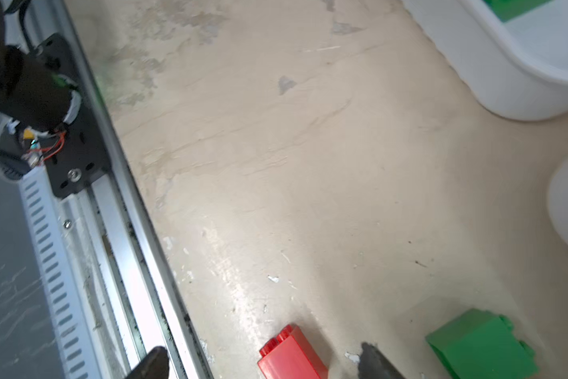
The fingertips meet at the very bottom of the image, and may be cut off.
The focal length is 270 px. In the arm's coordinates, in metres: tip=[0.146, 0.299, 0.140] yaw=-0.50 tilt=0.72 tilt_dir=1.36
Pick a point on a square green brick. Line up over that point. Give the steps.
Square green brick: pixel (488, 360)
Spot straight below the gripper: (300, 313)
Error right in the picture ≈ 0.114 m
Error up in the picture ≈ -0.017 m
Picture right, in the arm's axes = (cos(yaw), sin(yaw)) = (cos(-0.50), sin(-0.50)) = (0.878, -0.479)
Picture up, in the arm's axes = (-sin(yaw), cos(yaw)) = (0.479, 0.878)
Move = error right × picture right + error up × picture up = 0.114 × (0.878, -0.479) + (-0.017) × (0.479, 0.878) = (0.092, -0.070) m
Goal = tip + move = (0.146, 0.299) + (0.092, -0.070) = (0.238, 0.229) m
Length of the move = √(0.092² + (-0.070)²) = 0.116 m
Lined up before the move (within 0.02 m)? 0.116 ≥ 0.02, so no
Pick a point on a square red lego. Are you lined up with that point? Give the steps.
Square red lego: pixel (291, 366)
Spot straight below the gripper: (300, 313)
Error right in the picture ≈ -0.004 m
Error up in the picture ≈ -0.028 m
Picture right, in the arm's axes = (cos(yaw), sin(yaw)) = (cos(-0.50), sin(-0.50)) = (0.878, -0.479)
Picture up, in the arm's axes = (-sin(yaw), cos(yaw)) = (0.479, 0.878)
Move = error right × picture right + error up × picture up = -0.004 × (0.878, -0.479) + (-0.028) × (0.479, 0.878) = (-0.017, -0.023) m
Goal = tip + move = (0.146, 0.299) + (-0.017, -0.023) = (0.129, 0.276) m
Length of the move = √((-0.017)² + (-0.023)²) = 0.029 m
Lined up (within 0.02 m)? 0.029 ≥ 0.02, so no
